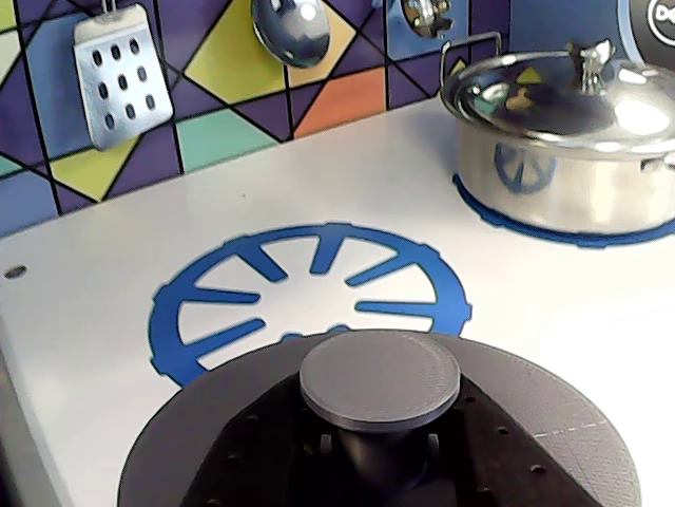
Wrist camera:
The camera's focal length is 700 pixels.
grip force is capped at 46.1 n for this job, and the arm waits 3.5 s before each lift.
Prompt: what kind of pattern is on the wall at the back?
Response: colorful geometric shapes with dark lines

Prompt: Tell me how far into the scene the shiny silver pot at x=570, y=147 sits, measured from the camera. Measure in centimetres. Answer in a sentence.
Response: The shiny silver pot at x=570, y=147 has a depth from the camera of 21.0 cm.

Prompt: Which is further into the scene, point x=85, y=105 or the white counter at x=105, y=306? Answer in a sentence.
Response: Comparing the white counter at x=105, y=306 and point x=85, y=105, the more distant object is point x=85, y=105.

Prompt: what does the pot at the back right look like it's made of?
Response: it looks like it's made of shiny metal, probably stainless steel.

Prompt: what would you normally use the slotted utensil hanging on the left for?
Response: flipping or lifting food

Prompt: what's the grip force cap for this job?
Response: the grip force is capped at 46.1 n.

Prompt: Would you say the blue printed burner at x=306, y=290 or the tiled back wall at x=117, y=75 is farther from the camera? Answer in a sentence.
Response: From the camera's viewpoint, the farther of the blue printed burner at x=306, y=290 and the tiled back wall at x=117, y=75 is the tiled back wall.

